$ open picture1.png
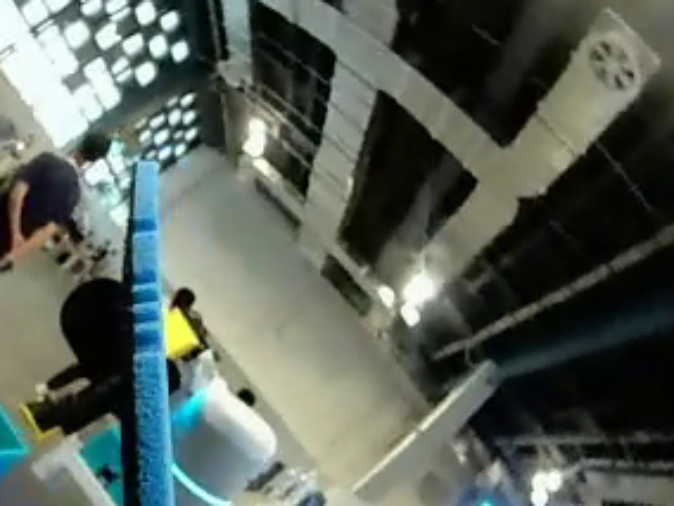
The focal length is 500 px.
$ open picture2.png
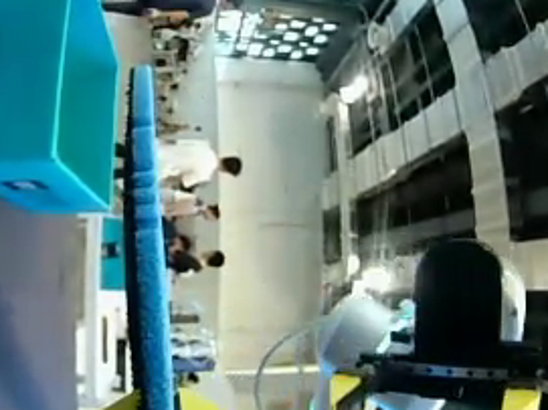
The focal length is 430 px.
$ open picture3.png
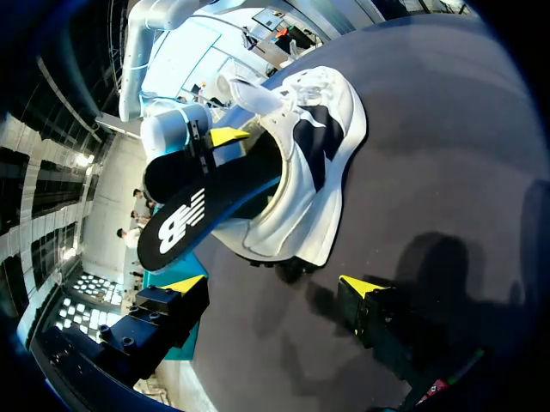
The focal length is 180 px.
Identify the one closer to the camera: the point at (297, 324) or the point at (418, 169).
The point at (418, 169).

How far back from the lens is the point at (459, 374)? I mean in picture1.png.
Approximately 6.98 meters.

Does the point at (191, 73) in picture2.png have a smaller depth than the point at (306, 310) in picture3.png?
No.

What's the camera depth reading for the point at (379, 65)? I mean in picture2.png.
Approximately 7.13 meters.

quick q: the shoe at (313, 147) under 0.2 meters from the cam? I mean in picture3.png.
Yes.

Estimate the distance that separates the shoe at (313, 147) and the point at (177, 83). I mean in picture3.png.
Approximately 3.80 meters.

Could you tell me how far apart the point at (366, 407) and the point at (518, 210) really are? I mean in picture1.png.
Approximately 3.84 meters.

